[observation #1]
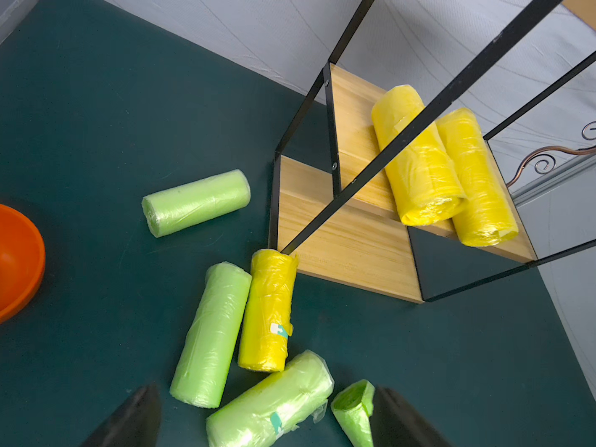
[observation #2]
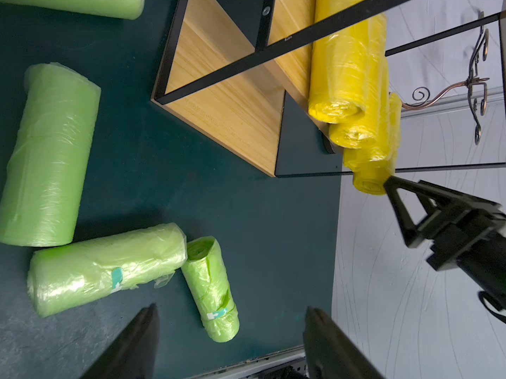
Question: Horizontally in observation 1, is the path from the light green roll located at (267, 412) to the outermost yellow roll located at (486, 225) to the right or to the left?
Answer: right

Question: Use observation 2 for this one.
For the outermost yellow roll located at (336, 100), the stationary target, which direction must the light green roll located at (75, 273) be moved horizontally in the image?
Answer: right

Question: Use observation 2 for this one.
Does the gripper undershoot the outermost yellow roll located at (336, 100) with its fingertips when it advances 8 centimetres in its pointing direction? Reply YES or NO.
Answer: YES

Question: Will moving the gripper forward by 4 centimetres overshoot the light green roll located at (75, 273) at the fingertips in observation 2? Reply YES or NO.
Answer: NO

